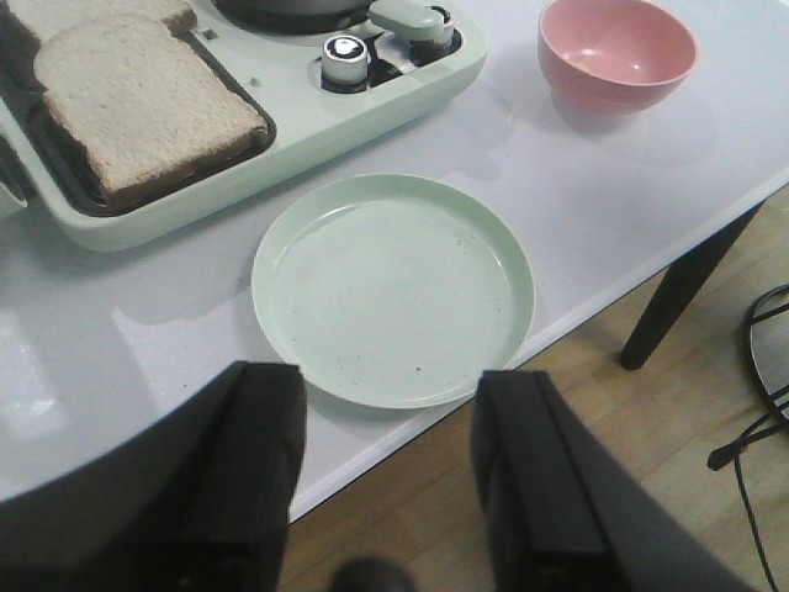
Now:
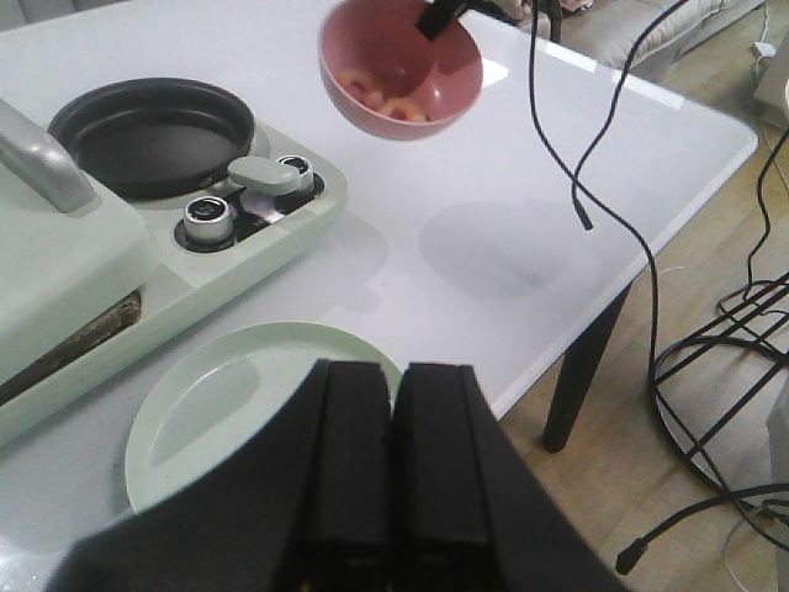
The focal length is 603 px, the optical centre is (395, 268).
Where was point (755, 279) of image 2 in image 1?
out of view
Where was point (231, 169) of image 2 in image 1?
[373, 9]
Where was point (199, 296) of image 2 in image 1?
[329, 135]
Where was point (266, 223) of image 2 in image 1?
[400, 73]
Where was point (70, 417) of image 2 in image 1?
[203, 232]
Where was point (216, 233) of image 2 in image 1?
[351, 75]
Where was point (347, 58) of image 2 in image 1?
out of view
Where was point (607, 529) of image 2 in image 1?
[670, 450]
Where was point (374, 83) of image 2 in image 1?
out of view
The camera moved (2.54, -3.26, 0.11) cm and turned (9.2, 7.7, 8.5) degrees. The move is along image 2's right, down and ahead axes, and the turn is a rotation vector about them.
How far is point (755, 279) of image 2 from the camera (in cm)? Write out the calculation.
Match in image 1: out of view, so can't triangulate
Depth ≈ 175.0 cm
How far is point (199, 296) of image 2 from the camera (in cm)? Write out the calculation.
Match in image 1: (329, 135)
Lens distortion: small
Without the rotation = (329, 135) rotated by (-9.2, -7.7, -8.5) degrees = (236, 249)
Parallax in y = 249 − 296 = -47 px
Pixels from centre = 249 − 268 = -19 px
Depth = (focal length × move down − pixels from centre × move ahead) ÷ parallax = (603 × (-3.26) − (-19) × 0.11) ÷ (-47) = (-1965.78 − (-2.09)) ÷ (-47) = -1963.69 ÷ (-47) = 41.8 cm
